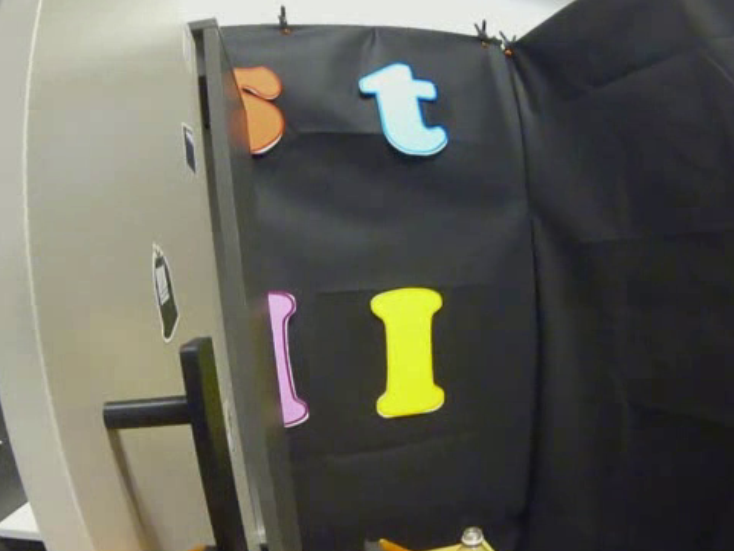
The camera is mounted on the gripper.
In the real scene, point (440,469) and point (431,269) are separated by 44.2 centimetres, point to point.
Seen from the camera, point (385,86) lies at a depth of 89.3 centimetres.
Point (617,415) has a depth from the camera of 75.0 centimetres.
